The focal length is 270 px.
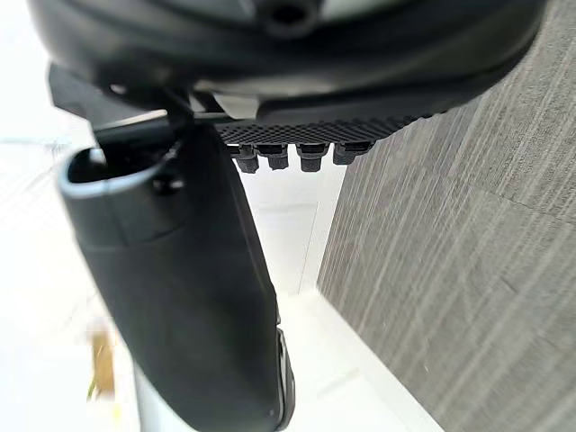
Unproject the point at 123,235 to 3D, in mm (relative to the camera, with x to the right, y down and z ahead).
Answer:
(-29, 2, 48)

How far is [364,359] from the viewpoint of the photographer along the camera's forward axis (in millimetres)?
901

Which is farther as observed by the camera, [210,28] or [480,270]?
[480,270]

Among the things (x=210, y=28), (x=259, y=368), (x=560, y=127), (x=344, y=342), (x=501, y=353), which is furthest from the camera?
(x=344, y=342)

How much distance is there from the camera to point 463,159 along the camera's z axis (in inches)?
25.04

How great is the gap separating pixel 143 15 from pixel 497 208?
2.384 feet

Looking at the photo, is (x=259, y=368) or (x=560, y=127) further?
(x=560, y=127)

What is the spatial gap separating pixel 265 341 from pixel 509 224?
0.696 metres

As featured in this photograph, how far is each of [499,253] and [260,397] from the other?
710mm

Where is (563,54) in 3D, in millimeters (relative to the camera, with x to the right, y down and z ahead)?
(496, -307, 464)

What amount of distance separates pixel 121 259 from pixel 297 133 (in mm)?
66

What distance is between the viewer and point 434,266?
0.730 m

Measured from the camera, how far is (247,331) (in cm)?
6.4

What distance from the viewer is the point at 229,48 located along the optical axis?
1.90 inches

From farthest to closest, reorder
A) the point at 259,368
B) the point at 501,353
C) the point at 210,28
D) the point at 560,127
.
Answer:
the point at 501,353, the point at 560,127, the point at 259,368, the point at 210,28

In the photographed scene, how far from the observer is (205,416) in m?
0.068

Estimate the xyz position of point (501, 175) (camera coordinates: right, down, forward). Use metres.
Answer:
(0.455, -0.103, 0.576)

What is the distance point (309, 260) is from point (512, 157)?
2.144ft

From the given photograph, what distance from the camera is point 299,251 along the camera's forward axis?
94.7cm

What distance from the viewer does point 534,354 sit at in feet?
1.833

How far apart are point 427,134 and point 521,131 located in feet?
0.657

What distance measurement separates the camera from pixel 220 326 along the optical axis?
0.198ft
